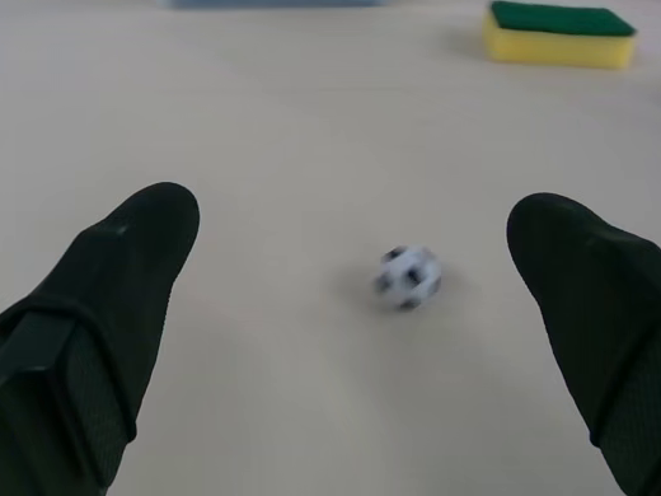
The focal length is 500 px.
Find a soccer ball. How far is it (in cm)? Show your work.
Position in the image: (408, 280)
Endpoints: (376, 278), (440, 278)
Span in pixels = 440 - 376 = 64 px
True span ~ 2.1 cm
Distance from the camera = focal length * true span / span in pixels = 500 * 2.1 / 64 = 16.4 cm
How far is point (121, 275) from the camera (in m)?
0.07
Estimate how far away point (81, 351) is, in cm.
6.1
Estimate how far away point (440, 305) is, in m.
0.17
